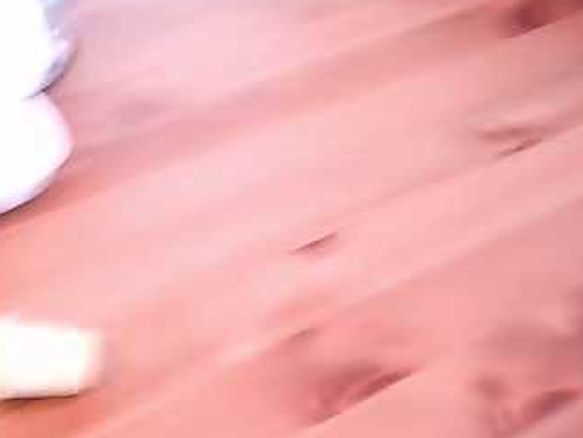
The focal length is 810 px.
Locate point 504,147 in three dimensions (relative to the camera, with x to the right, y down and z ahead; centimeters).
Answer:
(11.9, -3.9, 48.9)

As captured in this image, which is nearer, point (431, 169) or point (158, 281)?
point (158, 281)

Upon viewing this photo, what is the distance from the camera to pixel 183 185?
0.448 m

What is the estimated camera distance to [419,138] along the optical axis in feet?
1.615

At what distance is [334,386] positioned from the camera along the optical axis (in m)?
0.350

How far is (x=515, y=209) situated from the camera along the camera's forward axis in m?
0.448

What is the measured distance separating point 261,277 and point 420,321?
0.078 meters

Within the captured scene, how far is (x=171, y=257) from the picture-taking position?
1.329 ft

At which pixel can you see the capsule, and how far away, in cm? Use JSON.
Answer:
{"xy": [35, 359], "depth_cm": 32.0}

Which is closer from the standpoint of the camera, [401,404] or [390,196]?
[401,404]

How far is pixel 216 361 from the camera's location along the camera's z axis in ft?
1.171

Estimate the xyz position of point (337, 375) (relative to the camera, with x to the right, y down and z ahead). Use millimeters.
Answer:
(20, 68, 355)

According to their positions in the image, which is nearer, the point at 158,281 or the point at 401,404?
the point at 401,404

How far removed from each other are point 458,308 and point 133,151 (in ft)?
0.667

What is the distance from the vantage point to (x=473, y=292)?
1.310ft

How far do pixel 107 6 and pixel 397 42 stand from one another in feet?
0.674

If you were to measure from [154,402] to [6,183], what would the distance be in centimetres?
14.8

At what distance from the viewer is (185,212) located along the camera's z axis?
43.1cm
